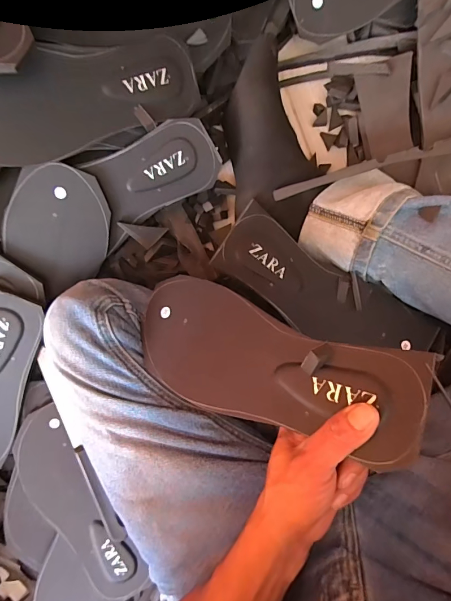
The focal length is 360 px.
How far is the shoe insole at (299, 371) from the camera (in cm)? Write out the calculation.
Edge pixels: (143, 326), (426, 420)
Real size ≈ 23.8 cm
Size in pixels = √((426 - 143)² + (420 - 326)²) = 298 px
Depth = focal length × real size / size in pixels = 360 × 23.8 / 298 = 28.8 cm
